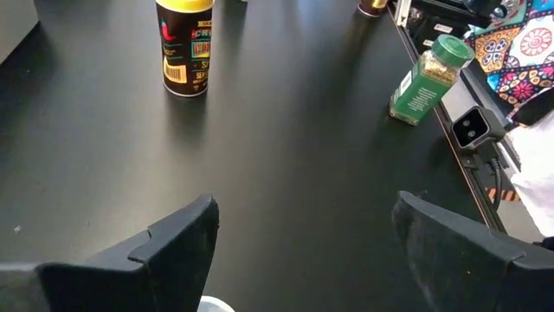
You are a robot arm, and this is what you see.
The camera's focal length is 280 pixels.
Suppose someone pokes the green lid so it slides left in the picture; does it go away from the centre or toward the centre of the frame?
toward the centre

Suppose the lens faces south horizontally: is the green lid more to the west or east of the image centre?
west

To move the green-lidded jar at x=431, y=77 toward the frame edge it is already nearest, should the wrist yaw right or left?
left

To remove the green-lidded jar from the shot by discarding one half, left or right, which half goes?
right

